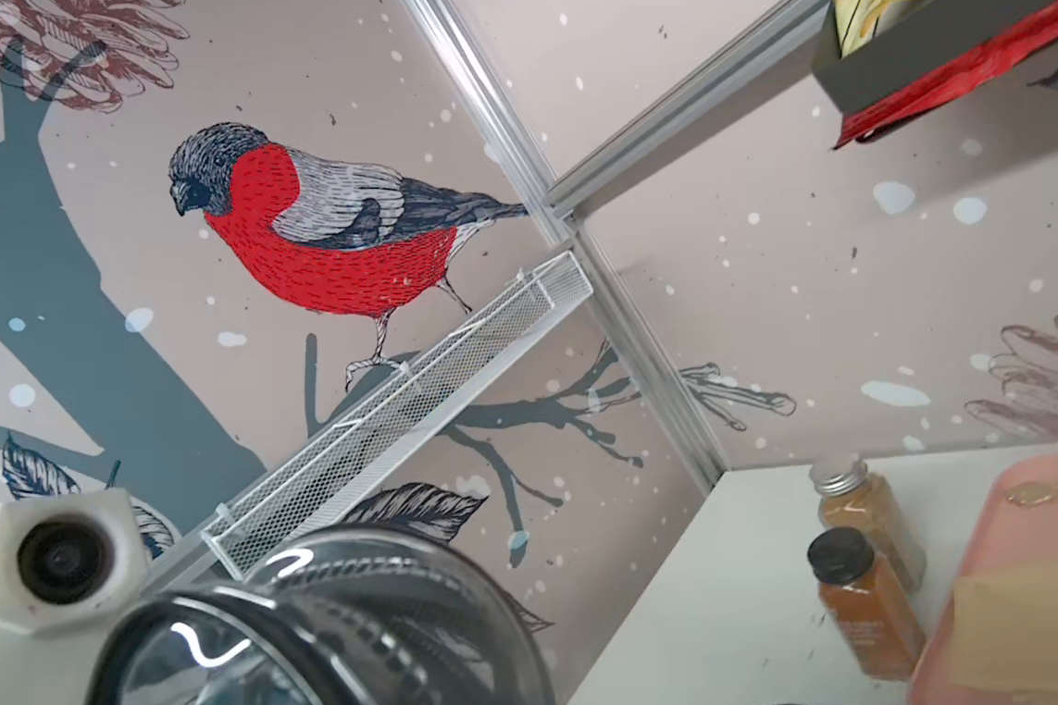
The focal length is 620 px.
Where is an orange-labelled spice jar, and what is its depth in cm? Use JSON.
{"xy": [863, 595], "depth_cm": 43.9}
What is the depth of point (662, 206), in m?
0.728
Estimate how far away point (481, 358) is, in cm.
67.0
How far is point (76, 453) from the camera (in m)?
0.522
